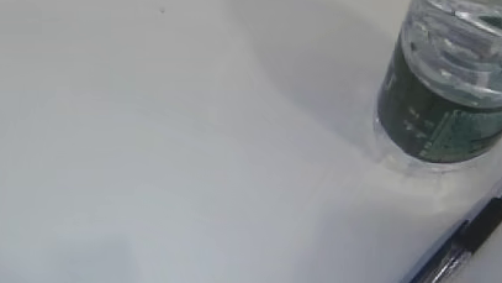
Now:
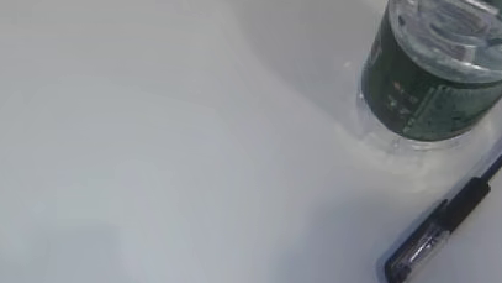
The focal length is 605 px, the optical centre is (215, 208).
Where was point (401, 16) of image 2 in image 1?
[413, 43]
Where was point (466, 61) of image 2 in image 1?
[481, 85]
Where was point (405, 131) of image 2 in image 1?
[422, 154]
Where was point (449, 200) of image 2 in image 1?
[470, 221]
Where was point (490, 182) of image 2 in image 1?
out of view
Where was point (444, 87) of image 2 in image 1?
[459, 111]
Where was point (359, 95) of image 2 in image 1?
[375, 120]
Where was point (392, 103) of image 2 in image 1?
[408, 127]
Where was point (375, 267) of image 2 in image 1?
out of view
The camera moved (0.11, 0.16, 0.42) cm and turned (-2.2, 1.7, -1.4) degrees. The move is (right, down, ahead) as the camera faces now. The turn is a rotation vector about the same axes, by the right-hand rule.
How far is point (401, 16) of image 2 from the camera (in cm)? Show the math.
In image 1: (413, 43)
Lens distortion: small
With the camera's turn undone = (413, 43) rotated by (2.2, -1.7, 1.4) degrees = (400, 24)
Disparity in y = 24 - 16 = 8 px, too small to triangulate
Depth by eye: about 22.1 cm
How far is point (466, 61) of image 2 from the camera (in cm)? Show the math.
In image 1: (481, 85)
Lens distortion: small
With the camera's turn undone = (481, 85) rotated by (2.2, -1.7, 1.4) degrees = (465, 69)
Disparity in y = 69 - 61 = 8 px, too small to triangulate
Depth by eye: about 21.3 cm
